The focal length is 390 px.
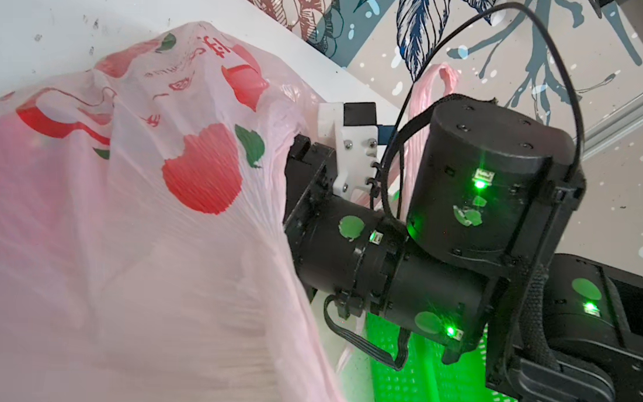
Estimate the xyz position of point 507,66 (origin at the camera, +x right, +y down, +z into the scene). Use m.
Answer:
(0.369, -0.244, 0.768)

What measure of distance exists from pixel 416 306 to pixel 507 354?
0.05 m

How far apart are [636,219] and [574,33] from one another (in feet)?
1.22

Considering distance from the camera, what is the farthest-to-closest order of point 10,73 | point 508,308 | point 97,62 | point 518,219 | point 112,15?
point 112,15
point 97,62
point 10,73
point 508,308
point 518,219

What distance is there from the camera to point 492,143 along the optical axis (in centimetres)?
16.1

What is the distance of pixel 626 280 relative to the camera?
0.20 m

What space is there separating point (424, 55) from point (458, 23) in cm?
7.6

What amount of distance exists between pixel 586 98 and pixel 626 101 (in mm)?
97

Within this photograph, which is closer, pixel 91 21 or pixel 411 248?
pixel 411 248

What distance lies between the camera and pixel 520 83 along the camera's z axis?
0.80m

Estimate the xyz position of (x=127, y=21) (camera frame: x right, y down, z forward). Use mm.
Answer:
(-202, -175, 445)

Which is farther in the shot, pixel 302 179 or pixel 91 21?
pixel 91 21

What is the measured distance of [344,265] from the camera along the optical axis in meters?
0.22

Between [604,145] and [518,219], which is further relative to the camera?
[604,145]

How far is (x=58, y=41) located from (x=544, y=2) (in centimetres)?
71.0

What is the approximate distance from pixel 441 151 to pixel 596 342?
112 millimetres

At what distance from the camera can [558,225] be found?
16.1 centimetres

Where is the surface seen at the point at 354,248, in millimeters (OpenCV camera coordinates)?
(20, 26, 224)

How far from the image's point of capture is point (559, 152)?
0.16 m

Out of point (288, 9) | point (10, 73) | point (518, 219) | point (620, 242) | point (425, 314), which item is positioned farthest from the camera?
point (620, 242)

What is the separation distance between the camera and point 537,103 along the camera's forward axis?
2.733ft

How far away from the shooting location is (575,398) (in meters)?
0.17

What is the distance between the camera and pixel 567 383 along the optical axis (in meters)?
0.17
